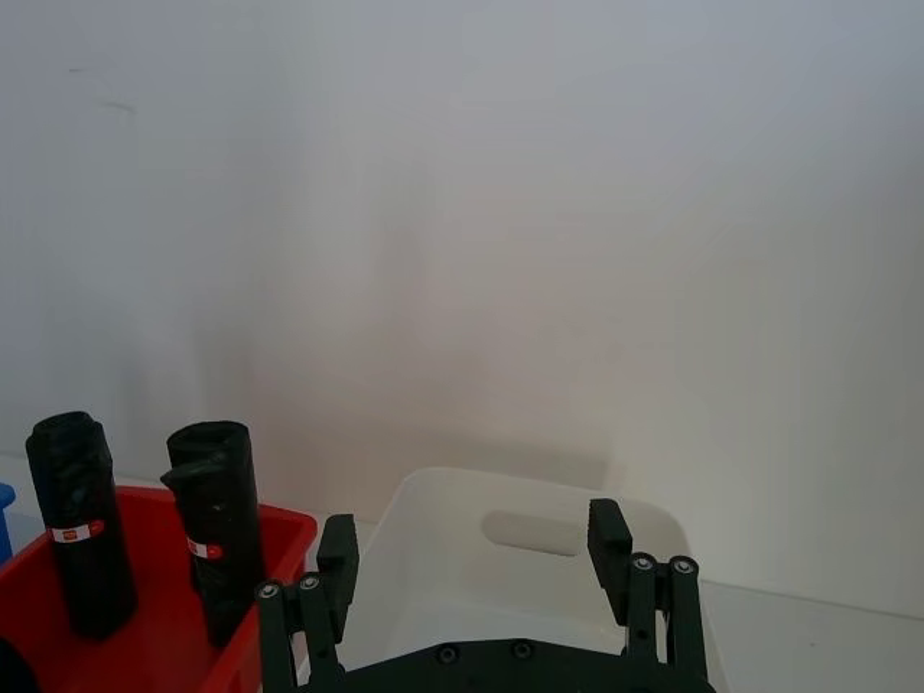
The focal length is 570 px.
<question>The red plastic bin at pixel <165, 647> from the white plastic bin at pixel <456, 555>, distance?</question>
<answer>0.213m.</answer>
